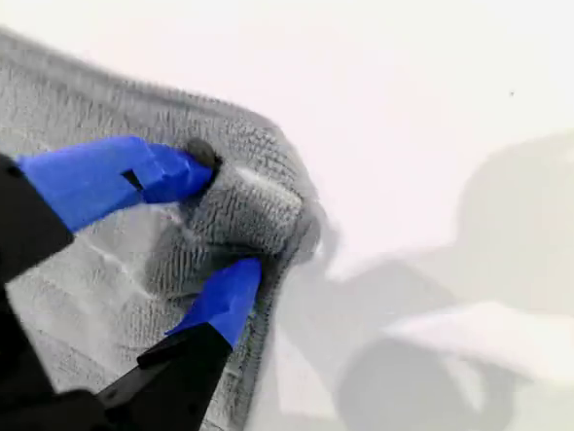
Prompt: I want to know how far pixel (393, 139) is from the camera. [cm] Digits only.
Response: 12.8

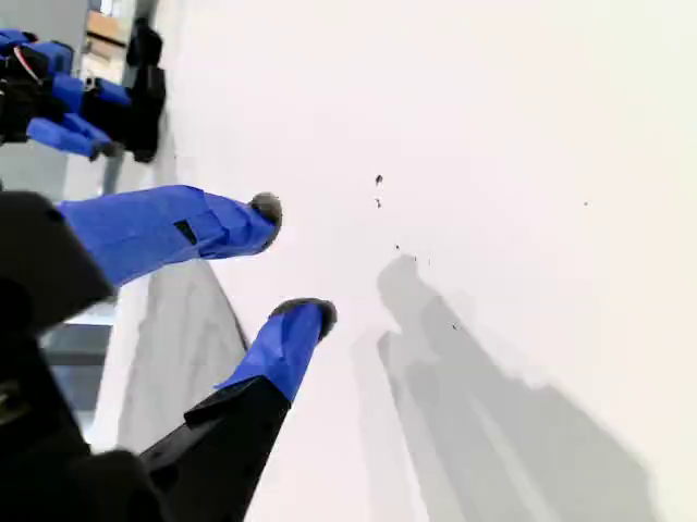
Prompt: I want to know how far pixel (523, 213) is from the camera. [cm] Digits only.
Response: 12.5

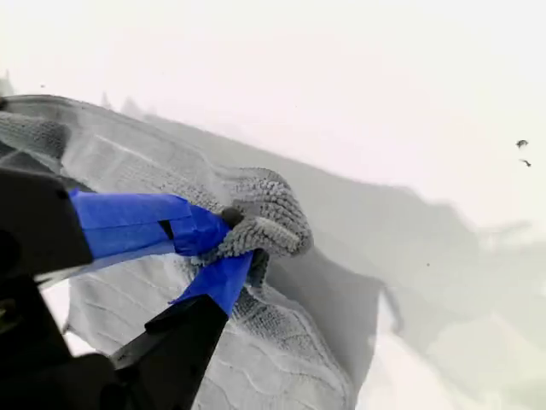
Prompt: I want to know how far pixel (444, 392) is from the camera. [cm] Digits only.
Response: 19.0

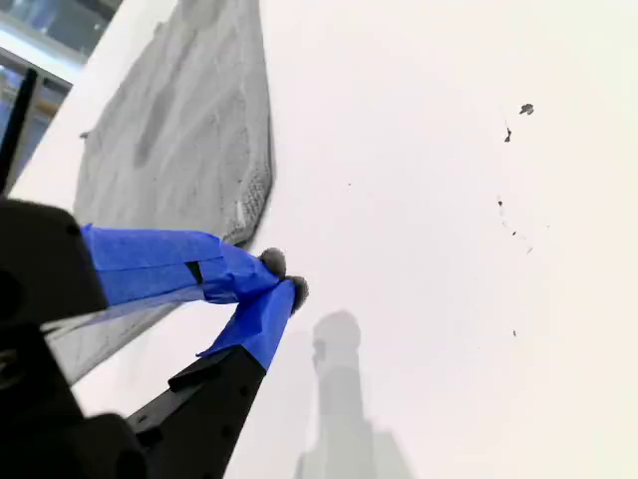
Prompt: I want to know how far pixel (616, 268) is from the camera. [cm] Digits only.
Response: 10.5

